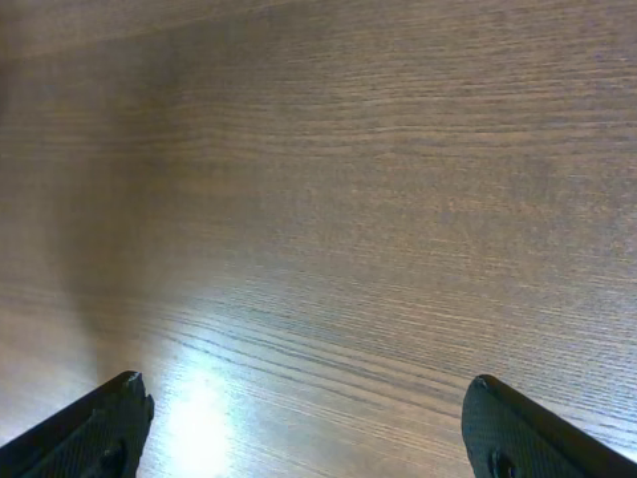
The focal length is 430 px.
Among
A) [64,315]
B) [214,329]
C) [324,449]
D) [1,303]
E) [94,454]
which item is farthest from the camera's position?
[1,303]

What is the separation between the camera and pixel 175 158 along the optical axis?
0.356 metres

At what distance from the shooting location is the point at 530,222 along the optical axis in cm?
24.8

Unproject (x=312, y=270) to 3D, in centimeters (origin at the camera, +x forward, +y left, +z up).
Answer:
(31.1, 0.4, -2.2)

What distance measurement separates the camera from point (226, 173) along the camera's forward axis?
335mm

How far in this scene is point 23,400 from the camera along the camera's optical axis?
492 millimetres

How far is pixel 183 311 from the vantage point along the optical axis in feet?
1.207

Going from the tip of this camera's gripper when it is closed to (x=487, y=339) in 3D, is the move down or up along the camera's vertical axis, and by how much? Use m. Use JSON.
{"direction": "down", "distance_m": 0.026}

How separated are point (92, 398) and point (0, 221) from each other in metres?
0.516

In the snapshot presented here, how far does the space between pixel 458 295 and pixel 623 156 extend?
0.114m

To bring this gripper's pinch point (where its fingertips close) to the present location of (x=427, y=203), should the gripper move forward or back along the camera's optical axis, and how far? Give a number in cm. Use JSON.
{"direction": "forward", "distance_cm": 17.7}

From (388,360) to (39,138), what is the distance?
0.407m

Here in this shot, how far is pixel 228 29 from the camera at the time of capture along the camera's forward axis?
0.321 m

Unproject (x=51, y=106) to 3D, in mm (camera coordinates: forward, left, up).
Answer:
(419, 267, 132)

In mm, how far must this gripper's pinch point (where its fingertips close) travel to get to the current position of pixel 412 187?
202

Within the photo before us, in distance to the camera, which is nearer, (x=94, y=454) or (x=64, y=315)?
(x=94, y=454)

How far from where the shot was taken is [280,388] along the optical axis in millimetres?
333

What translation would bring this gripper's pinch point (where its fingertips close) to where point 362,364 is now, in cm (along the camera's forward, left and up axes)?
(20.6, -3.4, -5.3)

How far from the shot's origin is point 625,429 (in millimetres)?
238

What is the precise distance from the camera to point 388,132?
0.278 meters

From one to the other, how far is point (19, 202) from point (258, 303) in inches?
12.55

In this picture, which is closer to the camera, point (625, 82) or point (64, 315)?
point (625, 82)

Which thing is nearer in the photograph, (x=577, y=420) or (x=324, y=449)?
(x=577, y=420)

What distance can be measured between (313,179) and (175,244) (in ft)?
0.465

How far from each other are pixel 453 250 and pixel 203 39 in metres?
0.246

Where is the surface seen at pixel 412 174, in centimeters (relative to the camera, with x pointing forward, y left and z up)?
(27.4, -5.9, 4.1)

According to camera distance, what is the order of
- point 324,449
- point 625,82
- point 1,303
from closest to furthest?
point 625,82 → point 324,449 → point 1,303
